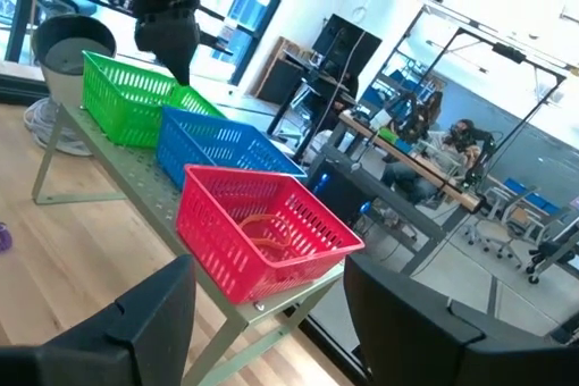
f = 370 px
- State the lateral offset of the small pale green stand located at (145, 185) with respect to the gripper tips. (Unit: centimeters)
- 10.6 centimeters left
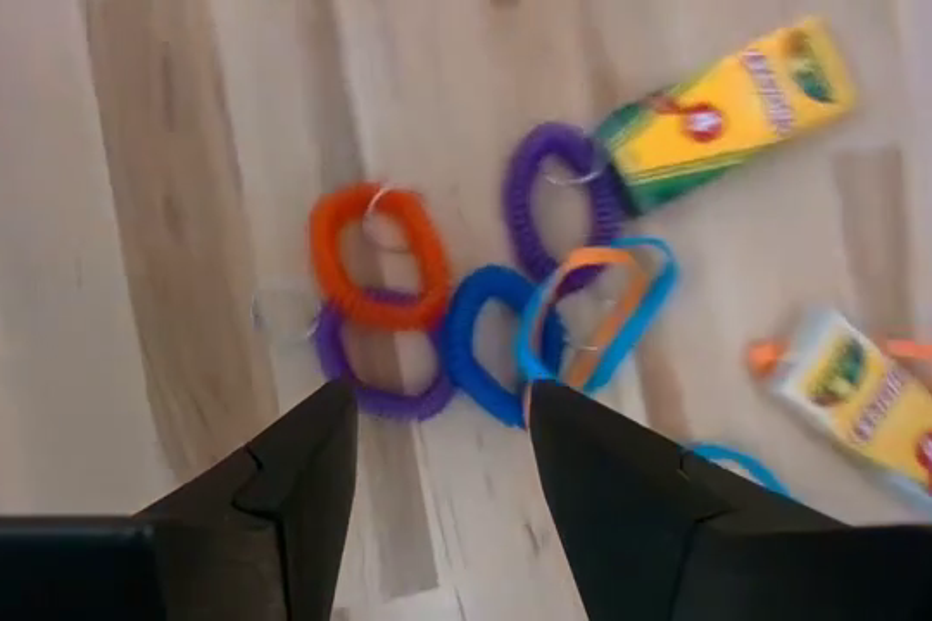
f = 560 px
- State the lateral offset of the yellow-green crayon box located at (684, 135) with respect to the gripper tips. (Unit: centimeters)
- 9.4 centimeters right
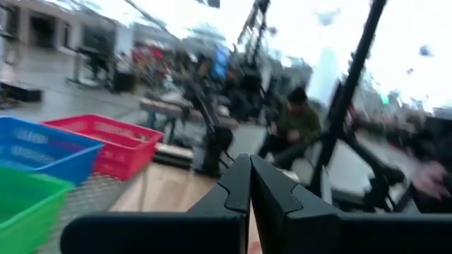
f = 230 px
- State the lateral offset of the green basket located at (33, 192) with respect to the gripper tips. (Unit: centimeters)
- 19.3 centimeters left
